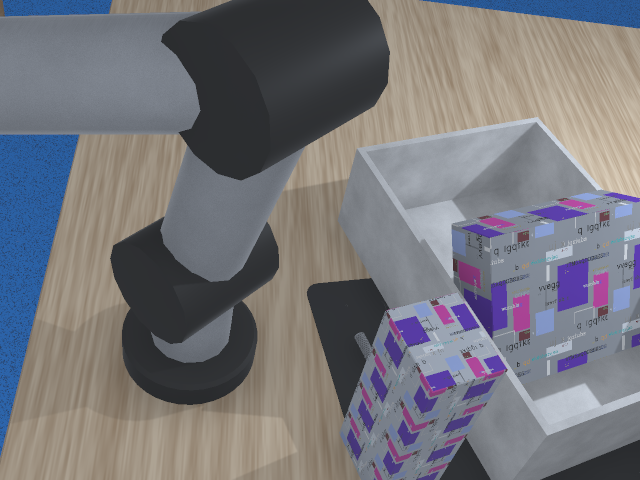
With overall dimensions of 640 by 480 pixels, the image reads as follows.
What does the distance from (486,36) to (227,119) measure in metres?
0.966

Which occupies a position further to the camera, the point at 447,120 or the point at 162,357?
the point at 447,120

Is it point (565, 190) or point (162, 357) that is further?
point (565, 190)

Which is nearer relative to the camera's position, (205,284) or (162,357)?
(205,284)

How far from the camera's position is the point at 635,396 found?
28.03 inches

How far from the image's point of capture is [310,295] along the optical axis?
883 mm

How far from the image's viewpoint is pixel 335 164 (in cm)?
104.3

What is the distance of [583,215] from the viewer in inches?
30.86

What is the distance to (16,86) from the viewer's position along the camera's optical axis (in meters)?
0.494

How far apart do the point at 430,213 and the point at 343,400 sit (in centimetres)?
31.0

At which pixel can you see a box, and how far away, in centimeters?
(420, 391), 59.5 centimeters

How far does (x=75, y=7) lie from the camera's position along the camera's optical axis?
2314 millimetres

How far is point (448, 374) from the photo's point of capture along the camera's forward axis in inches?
23.27

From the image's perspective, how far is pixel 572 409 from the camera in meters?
0.834

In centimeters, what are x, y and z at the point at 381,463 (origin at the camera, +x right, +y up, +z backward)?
(5.5, -19.8, -68.9)

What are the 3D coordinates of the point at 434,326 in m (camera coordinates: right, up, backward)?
(0.091, -0.069, -0.620)

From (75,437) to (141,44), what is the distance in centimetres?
40.6

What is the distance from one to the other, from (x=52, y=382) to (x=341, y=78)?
18.00 inches
